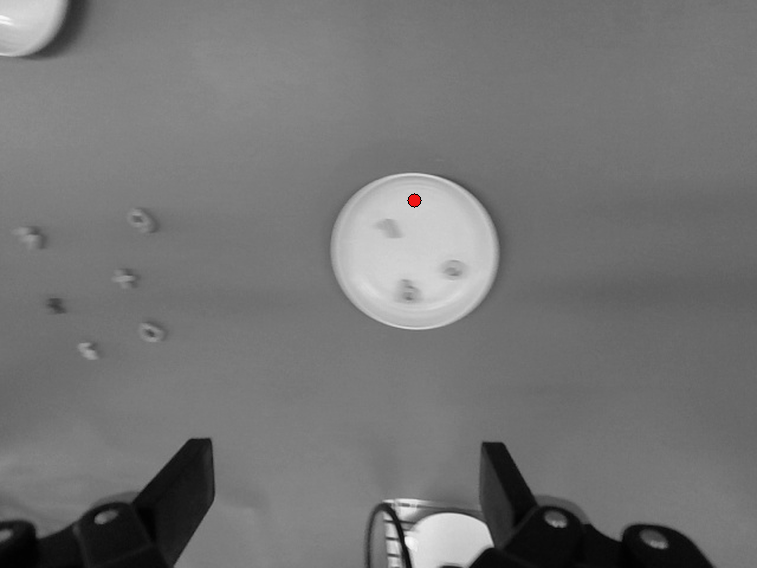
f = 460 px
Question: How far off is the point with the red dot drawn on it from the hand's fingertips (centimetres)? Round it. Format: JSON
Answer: {"result_cm": 43}

